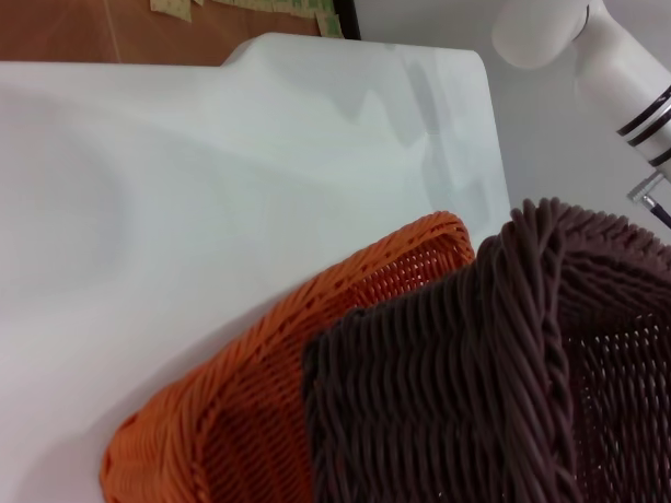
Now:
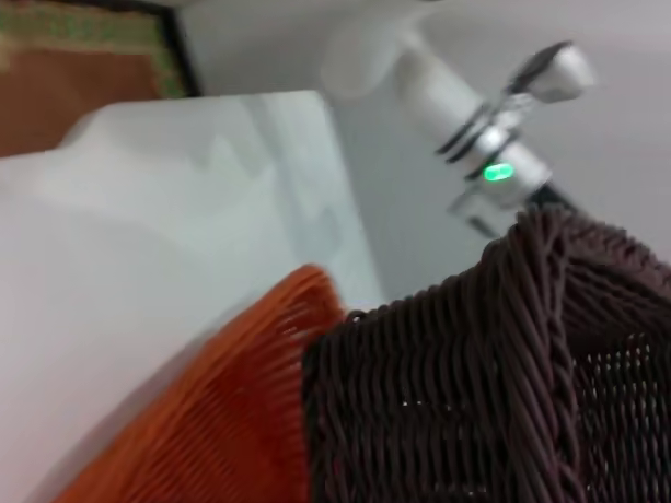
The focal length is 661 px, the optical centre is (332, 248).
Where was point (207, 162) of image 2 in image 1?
[355, 104]
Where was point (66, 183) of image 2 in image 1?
[220, 100]
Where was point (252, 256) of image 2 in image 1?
[386, 205]
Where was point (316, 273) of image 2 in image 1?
[450, 222]
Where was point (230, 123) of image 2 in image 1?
[384, 69]
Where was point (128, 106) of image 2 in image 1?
[287, 37]
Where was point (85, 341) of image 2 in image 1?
[219, 251]
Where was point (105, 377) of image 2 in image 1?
[232, 289]
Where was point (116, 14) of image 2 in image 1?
out of view
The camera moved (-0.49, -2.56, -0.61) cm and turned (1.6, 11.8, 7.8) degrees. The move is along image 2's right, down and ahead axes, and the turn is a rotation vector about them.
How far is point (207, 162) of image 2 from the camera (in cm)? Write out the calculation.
Match in image 1: (355, 104)
Lens distortion: small
With the camera's turn undone = (355, 104) rotated by (-1.6, -11.8, -7.8) degrees = (199, 128)
Shift in y = 128 - 162 = -34 px
Pixels from centre = 128 - 248 = -120 px
Depth = (focal length * move down - pixels from centre * move ahead) / shift = (661 * (-2.56) - (-120) * (-0.61)) / (-34) = (-1692.16 - 73.2) / (-34) = -1765.36 / (-34) = 51.9 cm
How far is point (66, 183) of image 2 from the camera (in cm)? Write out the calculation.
Match in image 1: (220, 100)
Lens distortion: small
With the camera's turn undone = (220, 100) rotated by (-1.6, -11.8, -7.8) degrees = (55, 138)
Shift in y = 138 - 183 = -45 px
Pixels from centre = 138 - 248 = -110 px
Depth = (focal length * move down - pixels from centre * move ahead) / shift = (661 * (-2.56) - (-110) * (-0.61)) / (-45) = (-1692.16 - 67.1) / (-45) = -1759.26 / (-45) = 39.1 cm
